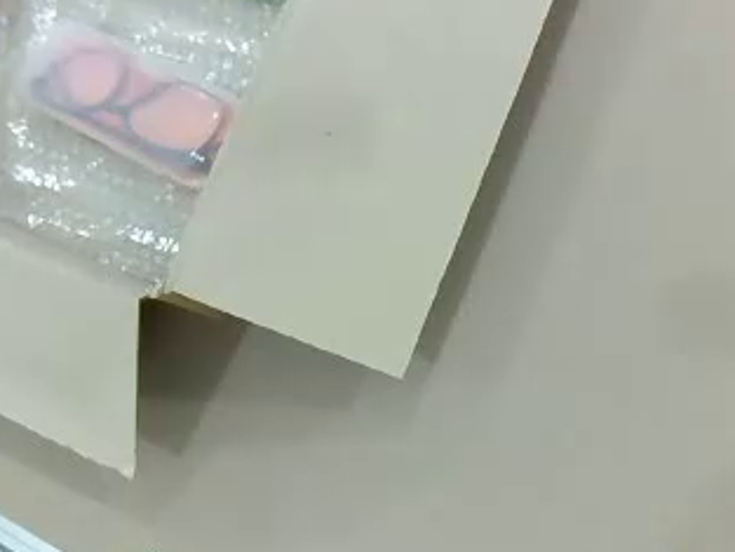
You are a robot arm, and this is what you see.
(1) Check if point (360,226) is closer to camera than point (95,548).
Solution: yes
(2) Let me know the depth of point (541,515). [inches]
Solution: 18
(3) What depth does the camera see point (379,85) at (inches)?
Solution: 17
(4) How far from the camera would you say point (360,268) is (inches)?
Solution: 17
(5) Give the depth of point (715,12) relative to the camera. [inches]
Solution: 19
